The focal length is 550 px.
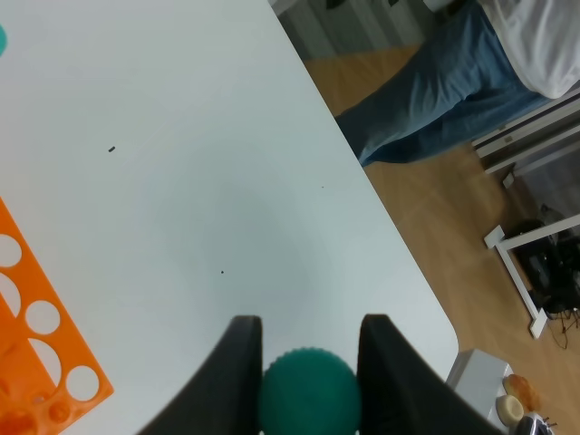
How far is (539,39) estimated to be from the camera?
0.897 m

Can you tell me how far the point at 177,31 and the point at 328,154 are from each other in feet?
0.626

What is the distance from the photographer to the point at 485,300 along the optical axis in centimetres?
268.0

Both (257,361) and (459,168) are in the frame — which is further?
(459,168)

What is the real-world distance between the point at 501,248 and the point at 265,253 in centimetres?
300.9

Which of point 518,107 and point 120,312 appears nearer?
point 120,312

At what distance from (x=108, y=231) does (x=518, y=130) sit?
11.584 feet

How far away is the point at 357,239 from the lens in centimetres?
54.1

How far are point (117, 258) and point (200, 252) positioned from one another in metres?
0.065

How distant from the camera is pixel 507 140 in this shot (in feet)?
11.604

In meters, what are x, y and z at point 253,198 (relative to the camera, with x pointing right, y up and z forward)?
(-0.034, 0.018, 0.448)

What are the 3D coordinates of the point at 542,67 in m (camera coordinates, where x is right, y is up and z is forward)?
(0.410, 0.254, 0.920)

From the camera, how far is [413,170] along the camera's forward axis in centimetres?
262.5

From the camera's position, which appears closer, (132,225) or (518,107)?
(132,225)

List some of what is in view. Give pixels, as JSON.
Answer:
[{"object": "test tube", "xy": [307, 397]}]

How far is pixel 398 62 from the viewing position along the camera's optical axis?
103.20 inches

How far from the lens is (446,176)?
9.507 ft

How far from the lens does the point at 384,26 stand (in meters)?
2.674
